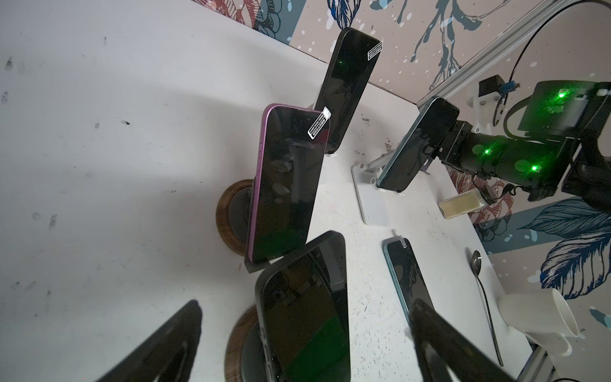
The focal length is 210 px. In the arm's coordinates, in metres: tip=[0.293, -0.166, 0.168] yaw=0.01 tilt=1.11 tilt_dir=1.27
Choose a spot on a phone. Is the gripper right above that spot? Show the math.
Phone: pixel (307, 314)
Spot straight below the gripper: (273, 312)
Gap right in the image ≈ 0.029 m
Gap up in the image ≈ 0.001 m
Image right, in the arm's axes = (cos(yaw), sin(yaw)) = (cos(0.01), sin(0.01)) = (1.000, 0.010)
Image up, in the arm's axes = (-sin(yaw), cos(yaw)) = (-0.010, 1.000)
Move = gap right * image right + gap up * image up = 0.029 * (1.000, 0.010) + 0.001 * (-0.010, 1.000) = (0.029, 0.001) m
New position = tip + move = (0.293, -0.166) + (0.029, 0.001) = (0.322, -0.165) m
Length of the move = sqrt(0.029^2 + 0.001^2) = 0.029 m
Lined up (within 0.02 m)? 0.029 >= 0.02, so no
